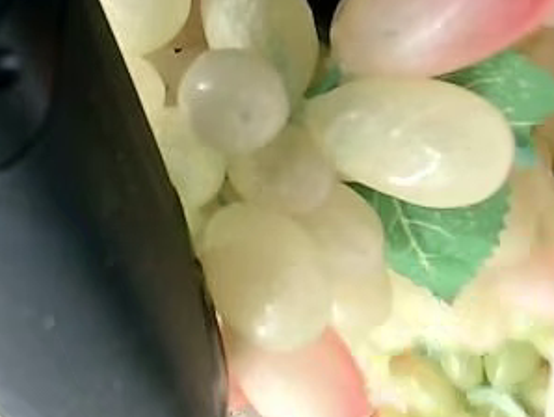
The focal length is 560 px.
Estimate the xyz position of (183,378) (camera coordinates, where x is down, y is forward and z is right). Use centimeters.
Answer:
(2.7, 9.2, -1.5)

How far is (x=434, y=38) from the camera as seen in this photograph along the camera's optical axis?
0.315 ft

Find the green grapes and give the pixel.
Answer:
[292,183]

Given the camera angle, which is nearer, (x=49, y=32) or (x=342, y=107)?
(x=49, y=32)

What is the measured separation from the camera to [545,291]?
151 mm

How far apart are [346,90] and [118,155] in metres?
0.055

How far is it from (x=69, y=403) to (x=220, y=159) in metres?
0.050

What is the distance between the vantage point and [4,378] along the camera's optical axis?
0.076 m

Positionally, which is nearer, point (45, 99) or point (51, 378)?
point (45, 99)

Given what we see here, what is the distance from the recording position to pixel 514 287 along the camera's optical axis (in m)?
0.150

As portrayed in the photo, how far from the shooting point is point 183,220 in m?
0.087

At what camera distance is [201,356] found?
0.313 feet

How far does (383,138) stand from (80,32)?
0.064 m

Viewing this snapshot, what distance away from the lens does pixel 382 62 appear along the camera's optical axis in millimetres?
102

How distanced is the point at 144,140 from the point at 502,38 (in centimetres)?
6.0

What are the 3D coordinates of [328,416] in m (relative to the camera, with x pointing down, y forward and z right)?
(0.040, 0.120, 0.009)

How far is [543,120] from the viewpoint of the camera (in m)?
0.120

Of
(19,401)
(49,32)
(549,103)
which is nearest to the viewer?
(49,32)
